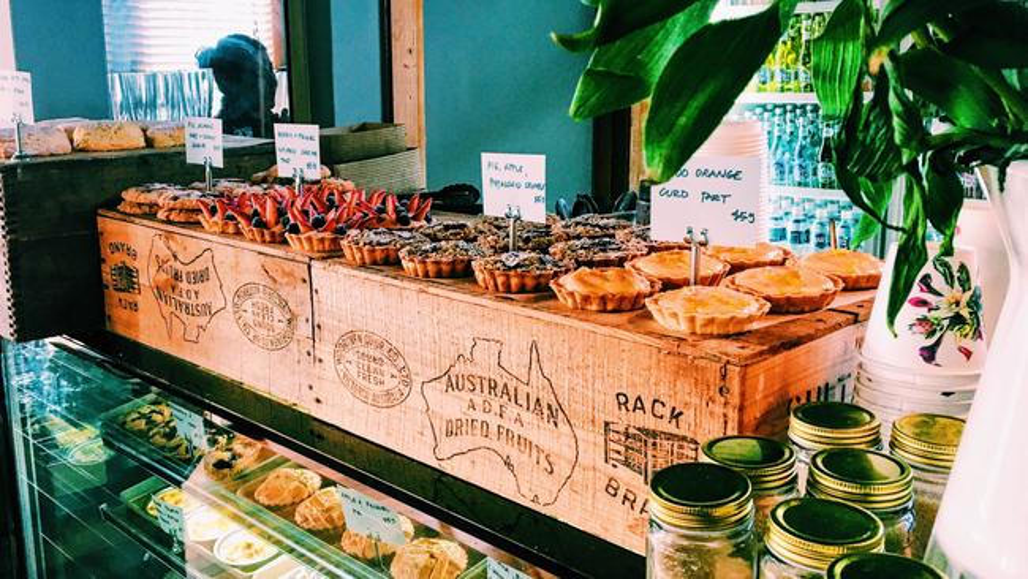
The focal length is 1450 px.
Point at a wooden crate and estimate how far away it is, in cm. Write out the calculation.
Pixel: (552, 388)
Edges: (315, 369), (837, 393)
Size in pixels = √((837 − 315)² + (393 − 369)²) = 523 px
Physical size ≈ 48.6 cm
Depth = focal length × physical size ÷ size in pixels = 1450 × 48.6 ÷ 523 = 134.7 cm
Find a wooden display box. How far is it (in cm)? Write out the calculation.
Pixel: (209, 301)
Edges: (100, 245), (310, 350)
Size in pixels = √((310 − 100)² + (350 − 245)²) = 235 px
Physical size ≈ 29.0 cm
Depth = focal length × physical size ÷ size in pixels = 1450 × 29.0 ÷ 235 = 178.9 cm
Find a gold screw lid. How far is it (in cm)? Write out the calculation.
Pixel: (821, 532)
Edges: (767, 532), (884, 532)
Size in pixels = 884 − 767 = 117 px
Physical size ≈ 7.6 cm
Depth = focal length × physical size ÷ size in pixels = 1450 × 7.6 ÷ 117 = 94.2 cm
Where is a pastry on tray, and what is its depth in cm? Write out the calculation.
Pixel: (707, 310)
Edges: (647, 307), (767, 310)
Size in pixels = √((767 − 647)² + (310 − 307)²) = 120 px
Physical size ≈ 10.5 cm
Depth = focal length × physical size ÷ size in pixels = 1450 × 10.5 ÷ 120 = 126.9 cm
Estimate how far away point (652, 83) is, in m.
0.859
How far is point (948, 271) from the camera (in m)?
1.123
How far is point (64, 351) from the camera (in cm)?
202.7
